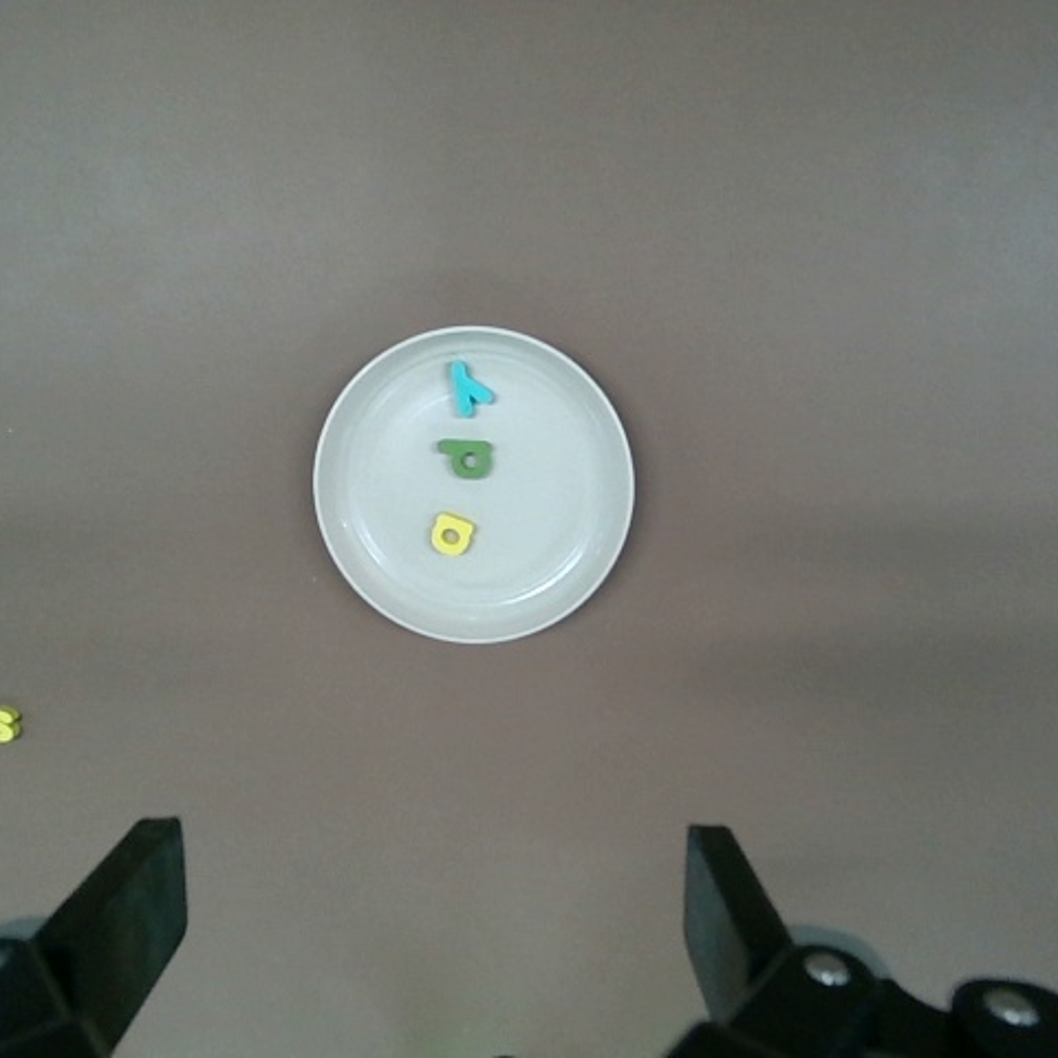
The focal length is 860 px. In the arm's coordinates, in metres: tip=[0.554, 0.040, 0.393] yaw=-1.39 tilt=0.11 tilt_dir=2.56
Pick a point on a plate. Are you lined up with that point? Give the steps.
Plate: at (472, 541)
Going straight down, the gripper lands at: (522, 506)
Offset right in the picture ~ -0.032 m
Offset up in the picture ~ -0.022 m
Picture right, in the arm's axes = (cos(yaw), sin(yaw)) = (cos(-1.39), sin(-1.39)) = (0.180, -0.984)
Picture up, in the arm's axes = (-sin(yaw), cos(yaw)) = (0.984, 0.180)
Move = offset right * picture right + offset up * picture up = -0.032 * (0.180, -0.984) + (-0.022) * (0.984, 0.180) = (-0.027, 0.028) m
Target = tip + move = (0.554, 0.040) + (-0.027, 0.028) = (0.527, 0.068) m
Length of the move = sqrt((-0.027)**2 + 0.028**2) = 0.039 m
Lined up (within 0.02 m)? 0.039 >= 0.02, so no
